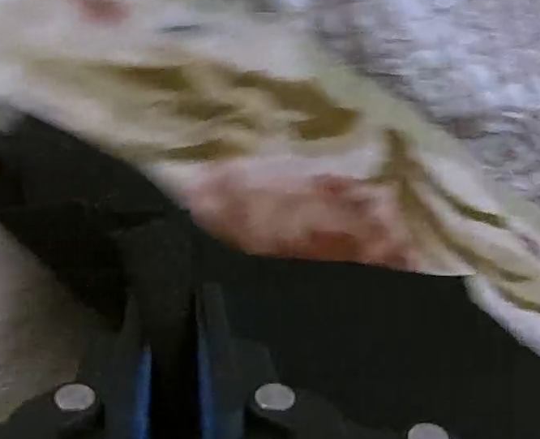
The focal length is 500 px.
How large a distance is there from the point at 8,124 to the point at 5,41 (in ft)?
0.223

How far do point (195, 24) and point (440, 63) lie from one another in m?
0.306

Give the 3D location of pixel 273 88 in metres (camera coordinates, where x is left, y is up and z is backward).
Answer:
(-0.004, 0.098, -0.367)

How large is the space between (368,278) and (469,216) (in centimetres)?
20.5

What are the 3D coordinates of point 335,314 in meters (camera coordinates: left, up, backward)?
(-0.035, -0.050, -0.260)

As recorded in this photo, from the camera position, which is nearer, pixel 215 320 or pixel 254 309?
pixel 215 320

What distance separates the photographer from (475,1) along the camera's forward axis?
0.502 metres

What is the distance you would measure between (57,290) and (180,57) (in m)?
0.189

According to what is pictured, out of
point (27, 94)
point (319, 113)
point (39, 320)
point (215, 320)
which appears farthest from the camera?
point (319, 113)

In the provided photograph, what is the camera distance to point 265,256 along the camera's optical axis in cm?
26.3

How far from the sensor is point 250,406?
8.1 cm

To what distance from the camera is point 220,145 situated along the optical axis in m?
0.281

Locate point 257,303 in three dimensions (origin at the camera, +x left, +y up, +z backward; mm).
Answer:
(5, -41, -239)

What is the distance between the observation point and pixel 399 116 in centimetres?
48.2

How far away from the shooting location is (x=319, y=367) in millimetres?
234

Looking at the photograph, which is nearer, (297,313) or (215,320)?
(215,320)

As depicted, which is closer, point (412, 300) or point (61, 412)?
point (61, 412)

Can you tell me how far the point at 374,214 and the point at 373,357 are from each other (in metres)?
0.132

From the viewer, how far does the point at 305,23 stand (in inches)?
19.53

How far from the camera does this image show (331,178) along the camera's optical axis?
0.374 metres

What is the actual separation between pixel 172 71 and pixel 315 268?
144 millimetres

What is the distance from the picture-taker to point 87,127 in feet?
0.754

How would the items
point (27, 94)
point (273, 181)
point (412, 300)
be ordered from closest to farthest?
point (27, 94), point (412, 300), point (273, 181)
